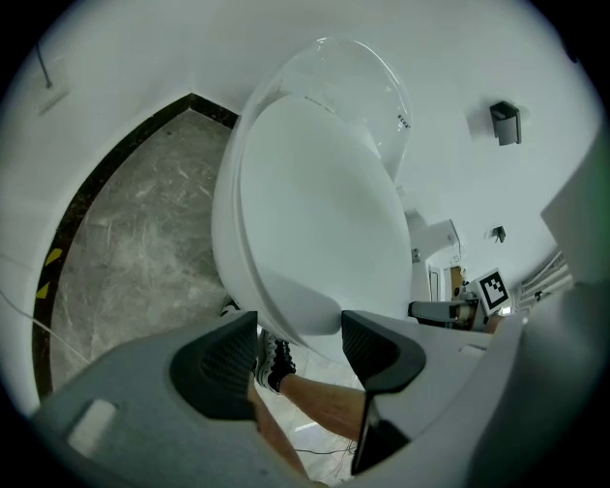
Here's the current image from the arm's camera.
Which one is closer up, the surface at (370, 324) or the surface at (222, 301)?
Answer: surface at (370, 324)
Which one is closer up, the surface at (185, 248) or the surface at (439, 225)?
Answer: surface at (185, 248)
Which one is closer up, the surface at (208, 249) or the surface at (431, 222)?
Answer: surface at (208, 249)
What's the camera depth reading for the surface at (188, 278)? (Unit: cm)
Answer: 38.5
